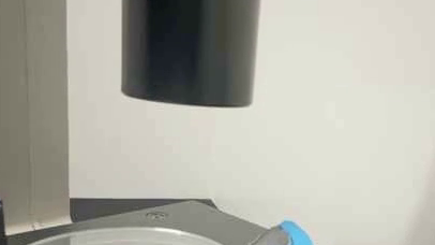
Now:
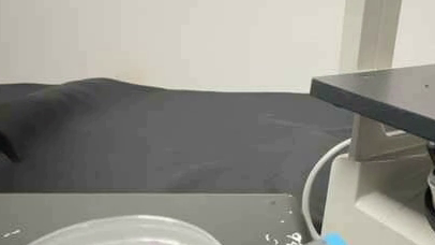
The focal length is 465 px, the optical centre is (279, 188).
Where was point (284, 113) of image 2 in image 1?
hidden
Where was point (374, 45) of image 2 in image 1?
[22, 179]
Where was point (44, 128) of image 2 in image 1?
out of view
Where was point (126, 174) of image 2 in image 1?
out of view
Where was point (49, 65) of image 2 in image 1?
out of view
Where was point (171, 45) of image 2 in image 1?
out of view
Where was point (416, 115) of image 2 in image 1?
out of view
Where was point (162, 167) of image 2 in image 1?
out of view
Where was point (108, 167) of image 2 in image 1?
out of view
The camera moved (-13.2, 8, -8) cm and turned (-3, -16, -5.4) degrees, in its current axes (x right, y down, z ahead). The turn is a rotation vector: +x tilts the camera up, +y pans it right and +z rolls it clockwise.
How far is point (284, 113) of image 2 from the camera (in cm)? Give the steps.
Match in image 1: hidden, so can't triangulate
Estimated depth ≈ 79.1 cm
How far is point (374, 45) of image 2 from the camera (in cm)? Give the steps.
Match in image 1: (22, 179)
Lens distortion: small
Without the rotation = (22, 179) rotated by (3, 16, 5.4) degrees = (174, 141)
Disparity in x = 174 - 374 = -200 px
Pixels from centre = 174 - 279 = -105 px
Depth = (focal length · move right - pixels from centre · move ahead) / disparity = (465 · (-13.2) - (-105) · (-8)) / (-200) = (-6138 - 840) / (-200) = -6978 / (-200) = 34.9 cm
